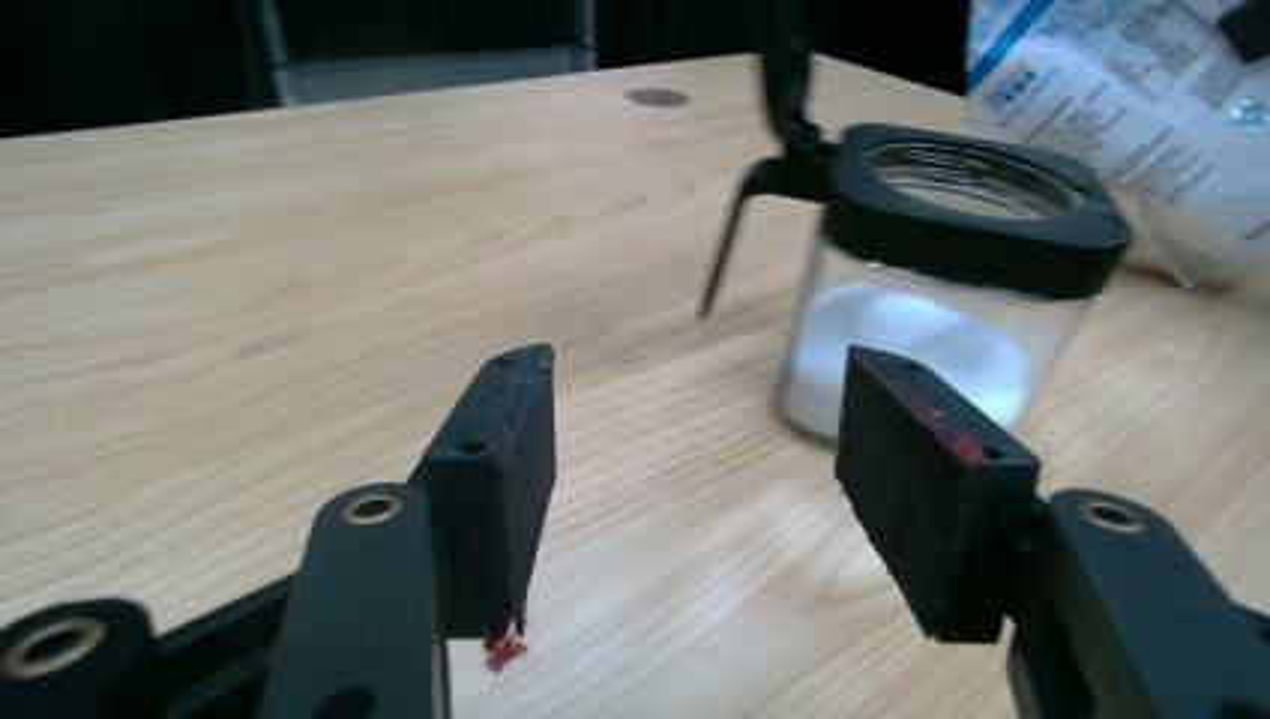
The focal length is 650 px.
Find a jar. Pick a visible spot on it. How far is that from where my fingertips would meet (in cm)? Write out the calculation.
Where the fingertips would meet: at (691, 403), depth ≈ 11.4 cm
Jar: at (971, 244), depth ≈ 15.5 cm
Forward = object depth - fingertip depth = 15.5 - 11.4 = 4.1 cm
Right of the fingertips ≈ 7.1 cm
Down from the fingertips ≈ -3.5 cm
Straight-line distance = √(forward² + right² + down²) = √(4.1² + 7.1² + (-3.5)²) = 8.9 cm
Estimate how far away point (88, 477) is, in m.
0.182
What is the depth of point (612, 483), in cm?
19.2
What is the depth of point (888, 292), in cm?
17.2
